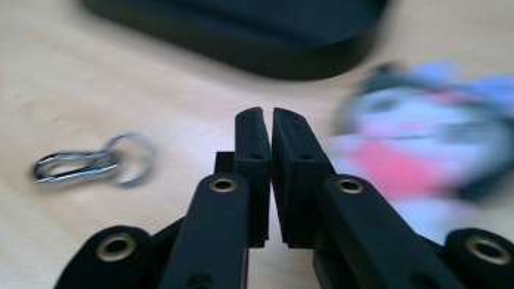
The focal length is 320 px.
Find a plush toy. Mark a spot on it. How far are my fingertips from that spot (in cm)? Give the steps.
Where the fingertips would meet: pixel (265, 142), depth ~ 11.2 cm
Plush toy: pixel (439, 134), depth ~ 16.6 cm
Ahead = object depth - fingertip depth = 16.6 - 11.2 = 5.4 cm
Right of the fingertips ~ 9.5 cm
Down from the fingertips ~ -0.1 cm
Total distance = sqrt(ahead**2 + right**2 + down**2) = sqrt(5.4**2 + 9.5**2 + (-0.1)**2) = 10.9 cm
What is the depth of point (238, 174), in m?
0.079
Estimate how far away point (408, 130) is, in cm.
16.9
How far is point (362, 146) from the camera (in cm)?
16.7
